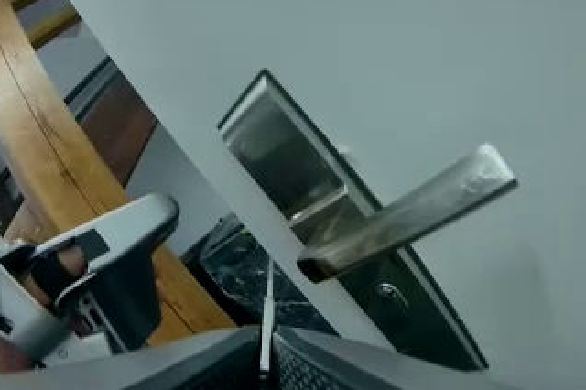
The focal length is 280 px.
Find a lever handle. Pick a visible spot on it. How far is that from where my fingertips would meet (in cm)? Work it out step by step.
Where the fingertips would meet: at (262, 326), depth ≈ 10.7 cm
Lever handle: at (420, 204), depth ≈ 12.1 cm
Ahead = object depth - fingertip depth = 12.1 - 10.7 = 1.4 cm
Right of the fingertips ≈ 7.2 cm
Down from the fingertips ≈ -4.9 cm
Distance = sqrt(ahead^2 + right^2 + down^2) = sqrt(1.4^2 + 7.2^2 + (-4.9)^2) = 8.8 cm
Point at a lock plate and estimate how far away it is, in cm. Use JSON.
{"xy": [299, 173], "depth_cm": 20.8}
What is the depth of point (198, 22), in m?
0.201
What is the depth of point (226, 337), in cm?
9.4
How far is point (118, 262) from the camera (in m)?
0.167
